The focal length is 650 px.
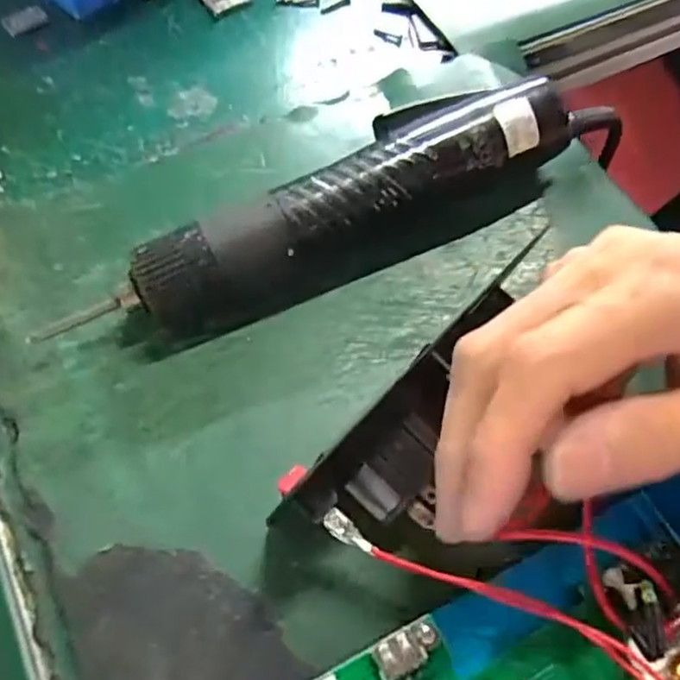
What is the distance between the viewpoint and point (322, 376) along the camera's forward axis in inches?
10.28

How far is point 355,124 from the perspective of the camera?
0.320 meters

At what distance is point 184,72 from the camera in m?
0.341

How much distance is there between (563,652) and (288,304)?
16.1cm

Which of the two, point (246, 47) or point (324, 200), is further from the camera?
point (246, 47)

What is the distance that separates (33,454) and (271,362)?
0.095m

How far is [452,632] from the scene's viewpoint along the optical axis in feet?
0.667

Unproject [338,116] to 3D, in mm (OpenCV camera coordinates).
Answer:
(-1, -114, 328)

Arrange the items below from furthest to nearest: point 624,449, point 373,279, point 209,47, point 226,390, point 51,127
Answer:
1. point 209,47
2. point 51,127
3. point 373,279
4. point 226,390
5. point 624,449

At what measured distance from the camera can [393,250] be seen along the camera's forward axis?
28.0 centimetres

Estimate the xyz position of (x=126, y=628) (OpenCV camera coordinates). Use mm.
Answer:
(-71, 96, 214)

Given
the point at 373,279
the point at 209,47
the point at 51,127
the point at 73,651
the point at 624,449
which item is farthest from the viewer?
the point at 209,47

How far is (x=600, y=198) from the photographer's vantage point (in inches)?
12.07

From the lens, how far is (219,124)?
0.324 meters

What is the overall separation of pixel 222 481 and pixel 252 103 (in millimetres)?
195

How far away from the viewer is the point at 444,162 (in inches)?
10.55

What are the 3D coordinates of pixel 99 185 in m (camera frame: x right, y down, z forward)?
(-0.112, -0.072, 0.302)

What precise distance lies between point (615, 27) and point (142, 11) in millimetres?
268

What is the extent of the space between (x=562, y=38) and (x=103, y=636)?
14.22 inches

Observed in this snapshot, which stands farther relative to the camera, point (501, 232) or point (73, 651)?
point (501, 232)

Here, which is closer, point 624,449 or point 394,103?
point 624,449

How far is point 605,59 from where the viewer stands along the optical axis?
1.333 ft

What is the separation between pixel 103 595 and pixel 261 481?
0.065 metres
